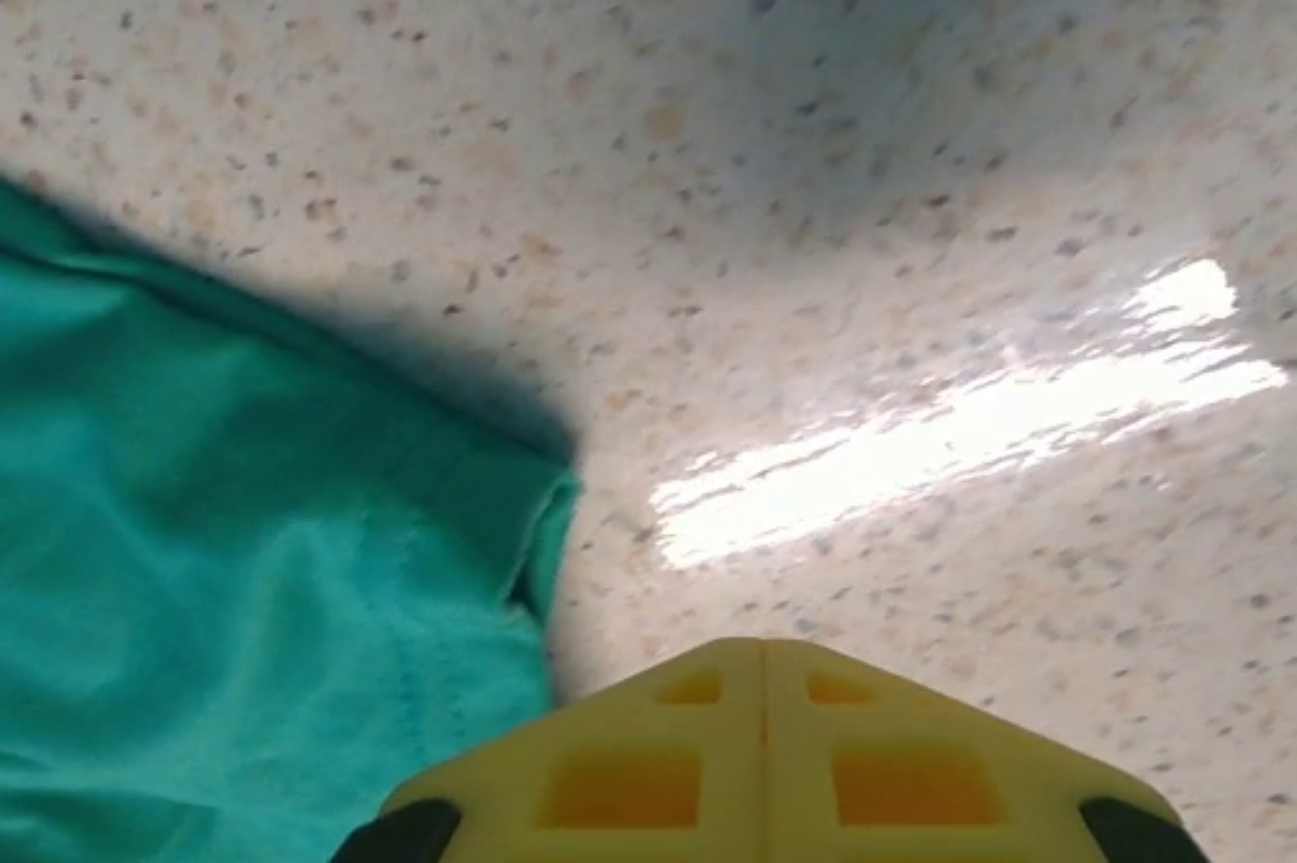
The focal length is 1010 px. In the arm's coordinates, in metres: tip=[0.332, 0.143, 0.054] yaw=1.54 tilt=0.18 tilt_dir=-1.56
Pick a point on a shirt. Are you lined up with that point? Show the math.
Shirt: at (186, 568)
Spot straight below the gripper: (823, 434)
Offset right in the image ~ -0.085 m
Offset up in the image ~ -0.019 m
Image right, in the arm's axes = (cos(yaw), sin(yaw)) = (cos(1.54), sin(1.54)) = (0.031, 1.000)
Image up, in the arm's axes = (-sin(yaw), cos(yaw)) = (-1.000, 0.031)
Move = offset right * image right + offset up * image up = -0.085 * (0.031, 1.000) + (-0.019) * (-1.000, 0.031) = (0.016, -0.086) m
Goal = tip + move = (0.332, 0.143) + (0.016, -0.086) = (0.348, 0.057) m
Distance to move = sqrt(0.016**2 + (-0.086)**2) = 0.087 m
Lined up (within 0.02 m)? 0.087 >= 0.02, so no
